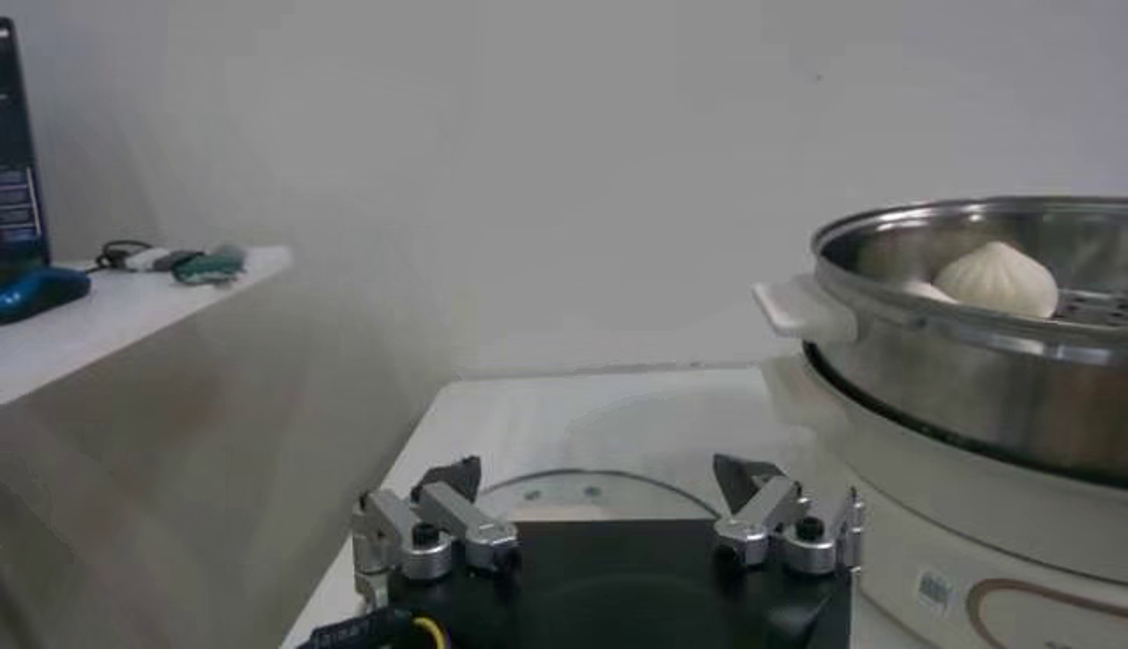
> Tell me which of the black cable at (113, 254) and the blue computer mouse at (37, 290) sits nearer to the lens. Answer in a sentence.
The blue computer mouse is in front.
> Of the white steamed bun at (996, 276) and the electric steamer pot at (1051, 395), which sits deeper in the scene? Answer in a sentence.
That's the white steamed bun.
